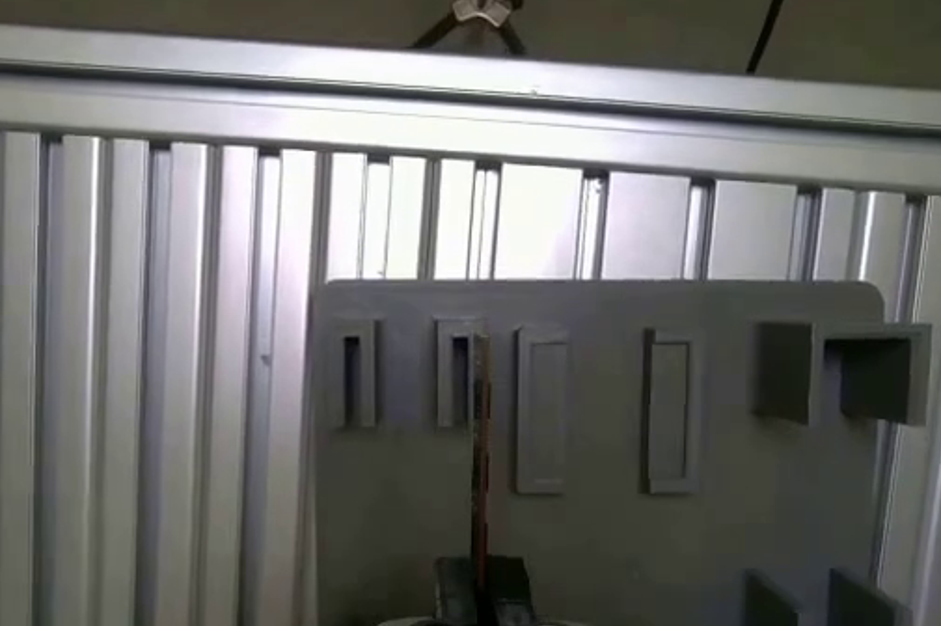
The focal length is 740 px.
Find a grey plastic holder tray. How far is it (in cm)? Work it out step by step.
Location: (684, 425)
Opposite edges: (317, 450), (871, 491)
Apparent span = √((871 − 317)² + (491 − 450)²) = 556 px
Actual span ≈ 20.5 cm
Distance = focal length × actual span ÷ apparent span = 740 × 20.5 ÷ 556 = 27.3 cm
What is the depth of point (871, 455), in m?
0.27
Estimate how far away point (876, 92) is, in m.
0.26
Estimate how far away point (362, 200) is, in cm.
26.7
